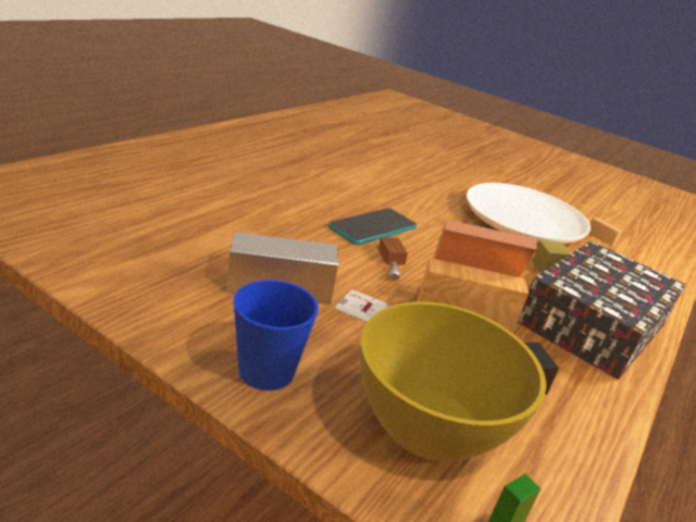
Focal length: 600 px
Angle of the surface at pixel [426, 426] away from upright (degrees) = 10
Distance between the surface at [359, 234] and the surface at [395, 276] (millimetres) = 119
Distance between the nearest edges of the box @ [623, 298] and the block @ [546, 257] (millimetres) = 14
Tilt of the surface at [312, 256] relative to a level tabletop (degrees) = 2
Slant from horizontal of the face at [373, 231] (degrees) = 2
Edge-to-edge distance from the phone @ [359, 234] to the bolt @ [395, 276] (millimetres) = 71
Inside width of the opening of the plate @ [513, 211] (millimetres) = 220
